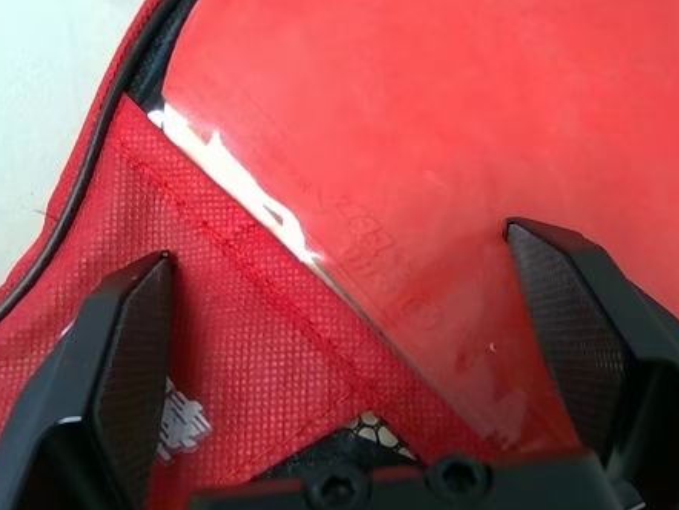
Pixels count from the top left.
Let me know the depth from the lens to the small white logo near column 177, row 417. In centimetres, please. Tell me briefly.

Close to 11.7 centimeters.

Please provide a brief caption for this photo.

Black gripper fingers over a red fabric item

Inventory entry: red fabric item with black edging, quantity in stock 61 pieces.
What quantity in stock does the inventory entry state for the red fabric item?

61 pieces

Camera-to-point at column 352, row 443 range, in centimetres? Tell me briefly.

11.7 centimeters or so.

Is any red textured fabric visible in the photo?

Yes, it is.

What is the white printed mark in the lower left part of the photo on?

The white printed mark is on the red textured fabric.

